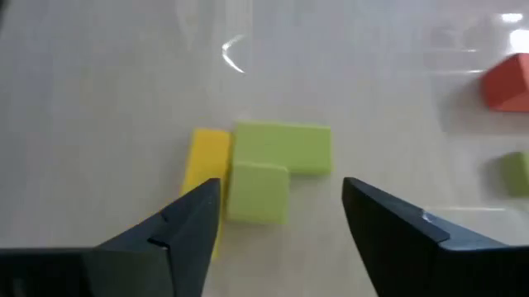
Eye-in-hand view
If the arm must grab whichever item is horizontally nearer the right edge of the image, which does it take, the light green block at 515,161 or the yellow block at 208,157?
the light green block
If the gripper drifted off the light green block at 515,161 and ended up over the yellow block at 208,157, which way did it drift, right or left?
left
